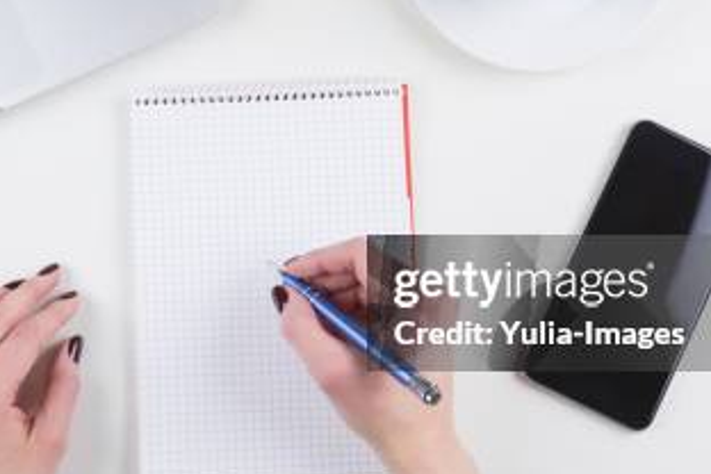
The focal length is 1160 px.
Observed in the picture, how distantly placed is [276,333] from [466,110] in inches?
8.7

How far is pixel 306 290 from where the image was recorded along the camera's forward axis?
844 mm

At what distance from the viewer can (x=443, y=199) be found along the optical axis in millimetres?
891

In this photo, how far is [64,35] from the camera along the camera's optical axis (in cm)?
84

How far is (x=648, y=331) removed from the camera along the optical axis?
2.94 ft

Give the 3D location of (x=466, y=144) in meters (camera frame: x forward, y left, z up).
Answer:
(0.89, -0.08, 0.07)

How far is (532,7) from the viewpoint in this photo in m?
0.86

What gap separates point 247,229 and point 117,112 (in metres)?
0.13

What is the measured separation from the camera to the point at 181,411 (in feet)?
2.84

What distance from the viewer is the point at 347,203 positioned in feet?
2.88

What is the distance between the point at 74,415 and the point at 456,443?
0.28m

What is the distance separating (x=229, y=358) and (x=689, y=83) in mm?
406

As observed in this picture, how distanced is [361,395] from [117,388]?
0.61 feet

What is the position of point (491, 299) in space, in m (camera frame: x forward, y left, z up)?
(0.89, -0.10, -0.05)

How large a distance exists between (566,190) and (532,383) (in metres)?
0.15

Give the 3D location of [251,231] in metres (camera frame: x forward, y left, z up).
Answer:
(0.87, 0.08, 0.00)

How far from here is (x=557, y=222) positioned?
0.90 m

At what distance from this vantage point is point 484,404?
2.91 ft
